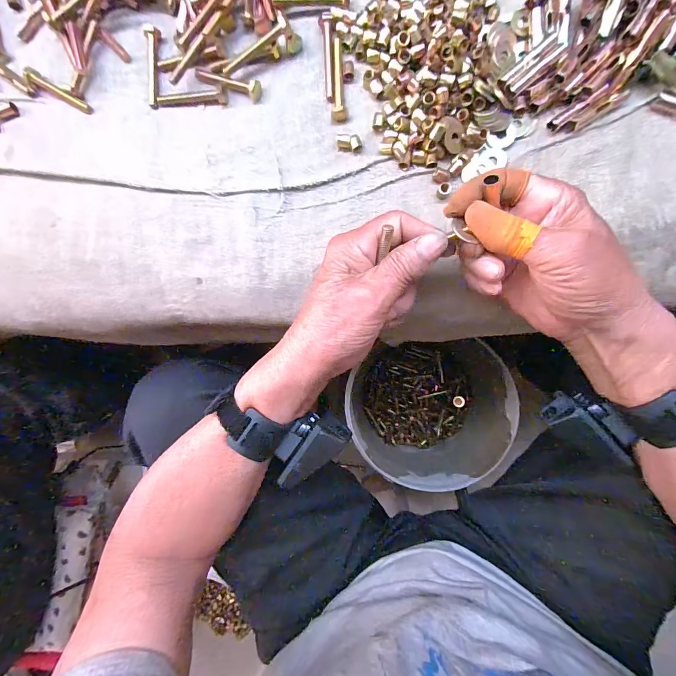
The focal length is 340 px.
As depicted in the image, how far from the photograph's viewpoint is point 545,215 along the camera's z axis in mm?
206

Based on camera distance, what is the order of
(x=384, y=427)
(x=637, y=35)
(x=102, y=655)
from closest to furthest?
(x=102, y=655) < (x=637, y=35) < (x=384, y=427)

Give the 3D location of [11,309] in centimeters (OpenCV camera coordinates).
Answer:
(-29.9, -2.6, 30.9)

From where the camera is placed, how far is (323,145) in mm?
290

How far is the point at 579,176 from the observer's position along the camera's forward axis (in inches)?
10.26

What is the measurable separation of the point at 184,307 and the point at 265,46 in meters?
0.233

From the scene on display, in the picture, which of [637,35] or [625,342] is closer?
[625,342]

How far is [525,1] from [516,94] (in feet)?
0.246

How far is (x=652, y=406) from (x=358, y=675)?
0.254 metres

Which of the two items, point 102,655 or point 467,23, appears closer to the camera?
point 102,655

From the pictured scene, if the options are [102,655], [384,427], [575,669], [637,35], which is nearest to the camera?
[102,655]

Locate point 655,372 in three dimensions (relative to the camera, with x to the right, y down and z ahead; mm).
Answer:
(194, 21, 207)

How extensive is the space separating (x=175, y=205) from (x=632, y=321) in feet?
1.137

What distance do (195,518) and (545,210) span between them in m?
0.311

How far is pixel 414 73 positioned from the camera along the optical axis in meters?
0.268

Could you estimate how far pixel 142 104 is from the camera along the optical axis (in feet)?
1.029

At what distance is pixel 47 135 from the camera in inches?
12.47

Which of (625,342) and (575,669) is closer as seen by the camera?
(625,342)

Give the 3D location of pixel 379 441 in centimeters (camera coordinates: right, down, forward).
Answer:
(8.6, 21.8, 71.0)

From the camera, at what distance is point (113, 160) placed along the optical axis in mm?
305

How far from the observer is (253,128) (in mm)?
296

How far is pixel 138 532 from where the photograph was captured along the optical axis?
0.791ft

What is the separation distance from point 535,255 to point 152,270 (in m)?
0.292
